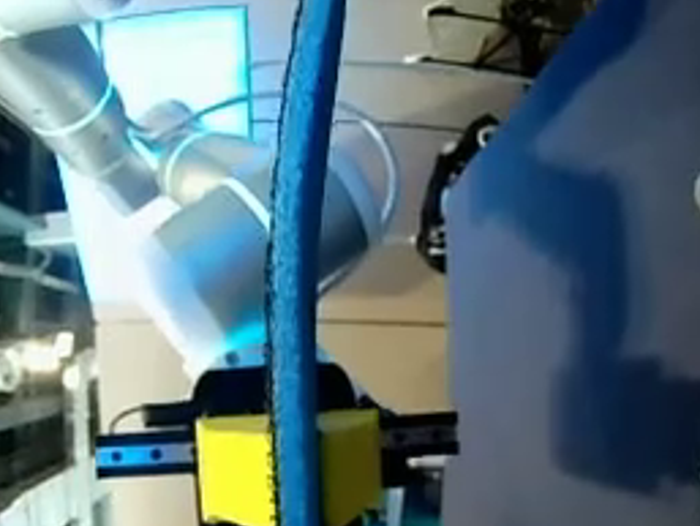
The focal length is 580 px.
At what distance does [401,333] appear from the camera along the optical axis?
2.37 meters

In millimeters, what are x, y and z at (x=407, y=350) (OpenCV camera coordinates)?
(237, 355, 2366)

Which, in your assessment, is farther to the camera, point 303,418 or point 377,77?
point 377,77

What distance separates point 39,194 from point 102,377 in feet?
14.68

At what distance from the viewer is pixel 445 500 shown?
36.20 inches

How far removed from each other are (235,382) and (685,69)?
35.8cm

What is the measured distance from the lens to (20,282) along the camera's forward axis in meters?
5.55

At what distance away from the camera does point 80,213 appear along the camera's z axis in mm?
1798

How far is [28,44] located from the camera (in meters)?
0.41

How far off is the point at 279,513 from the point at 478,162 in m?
0.81

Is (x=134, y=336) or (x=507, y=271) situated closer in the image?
(x=507, y=271)

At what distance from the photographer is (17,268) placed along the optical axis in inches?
215.02

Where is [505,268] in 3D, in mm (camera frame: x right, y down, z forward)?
(195, 1, 716)

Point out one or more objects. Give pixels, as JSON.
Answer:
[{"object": "insole", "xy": [298, 295]}]

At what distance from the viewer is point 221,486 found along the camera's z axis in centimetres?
12.9

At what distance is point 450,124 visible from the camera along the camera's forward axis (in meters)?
2.27

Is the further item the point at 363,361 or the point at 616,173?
the point at 363,361

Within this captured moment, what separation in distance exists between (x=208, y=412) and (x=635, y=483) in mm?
332
